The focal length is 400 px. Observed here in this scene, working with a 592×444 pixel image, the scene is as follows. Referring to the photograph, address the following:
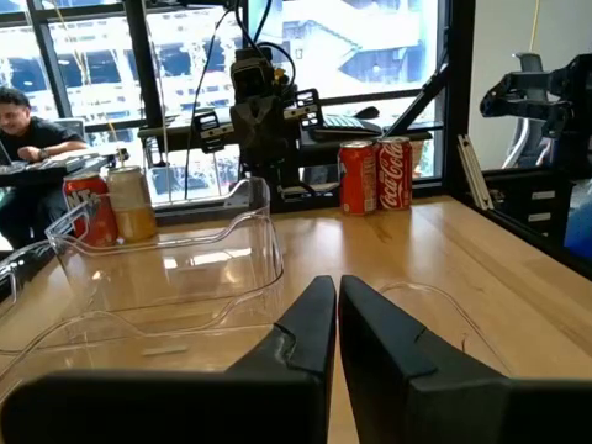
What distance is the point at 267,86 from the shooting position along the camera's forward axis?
573 millimetres

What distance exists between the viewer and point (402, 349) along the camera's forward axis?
0.216 ft

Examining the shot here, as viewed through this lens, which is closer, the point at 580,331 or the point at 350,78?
the point at 580,331

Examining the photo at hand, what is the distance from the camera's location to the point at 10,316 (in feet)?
1.55

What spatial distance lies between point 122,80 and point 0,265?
2.73 meters

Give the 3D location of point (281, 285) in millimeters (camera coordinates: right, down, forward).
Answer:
(-18, 79, 495)

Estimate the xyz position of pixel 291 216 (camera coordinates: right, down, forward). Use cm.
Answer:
(-0.9, -1.0, 74.6)

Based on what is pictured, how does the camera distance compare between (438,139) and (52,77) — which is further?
(52,77)

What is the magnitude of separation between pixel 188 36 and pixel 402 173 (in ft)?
7.52

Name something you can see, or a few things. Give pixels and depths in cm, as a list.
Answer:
- person (19, 128): 229.3 cm

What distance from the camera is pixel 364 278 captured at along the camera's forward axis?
49.6 centimetres

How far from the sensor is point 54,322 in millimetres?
451

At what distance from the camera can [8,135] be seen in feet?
7.44

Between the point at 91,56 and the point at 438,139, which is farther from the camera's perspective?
the point at 91,56

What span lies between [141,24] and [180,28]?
1.70 metres

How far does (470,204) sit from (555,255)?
23.6cm

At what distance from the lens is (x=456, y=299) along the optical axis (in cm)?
43.3

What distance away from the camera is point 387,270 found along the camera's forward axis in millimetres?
508
